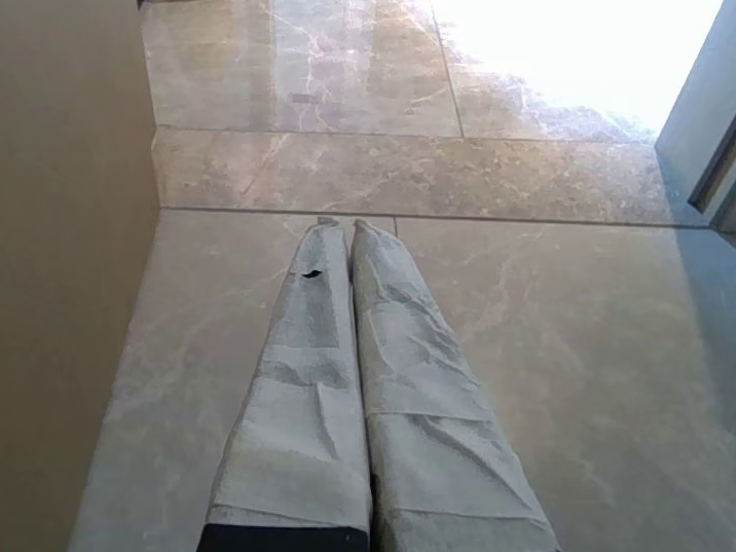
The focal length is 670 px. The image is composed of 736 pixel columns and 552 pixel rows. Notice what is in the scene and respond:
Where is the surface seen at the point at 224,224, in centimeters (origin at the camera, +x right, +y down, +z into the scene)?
(-24.2, -8.5, 110.6)

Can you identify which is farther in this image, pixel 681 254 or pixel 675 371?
pixel 681 254

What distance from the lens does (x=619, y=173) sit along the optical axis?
1307 mm

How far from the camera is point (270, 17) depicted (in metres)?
1.671

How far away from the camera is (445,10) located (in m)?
1.765

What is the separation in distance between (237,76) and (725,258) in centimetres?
99.5

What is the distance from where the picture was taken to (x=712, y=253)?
116.5cm

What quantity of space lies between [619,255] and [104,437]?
837 mm

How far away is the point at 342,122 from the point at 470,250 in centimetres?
41.8

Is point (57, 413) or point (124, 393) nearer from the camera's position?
point (57, 413)

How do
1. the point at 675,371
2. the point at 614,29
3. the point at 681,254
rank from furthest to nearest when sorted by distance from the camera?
the point at 614,29 > the point at 681,254 > the point at 675,371

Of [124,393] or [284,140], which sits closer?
[124,393]

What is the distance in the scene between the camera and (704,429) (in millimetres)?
915

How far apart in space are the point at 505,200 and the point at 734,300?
0.378 meters

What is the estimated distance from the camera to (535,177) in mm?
1275

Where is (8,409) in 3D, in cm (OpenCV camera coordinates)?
(-31.2, 11.7, 54.9)

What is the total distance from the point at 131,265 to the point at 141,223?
0.265ft

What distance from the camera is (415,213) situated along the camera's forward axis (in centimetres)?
117.2

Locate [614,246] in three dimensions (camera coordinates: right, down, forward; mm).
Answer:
(397, -48, 1156)

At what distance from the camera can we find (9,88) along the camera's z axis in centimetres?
53.3

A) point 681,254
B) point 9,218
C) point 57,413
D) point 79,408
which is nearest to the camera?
point 9,218

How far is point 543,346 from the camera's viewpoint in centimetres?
98.7

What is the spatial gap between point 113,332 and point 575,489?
0.608m
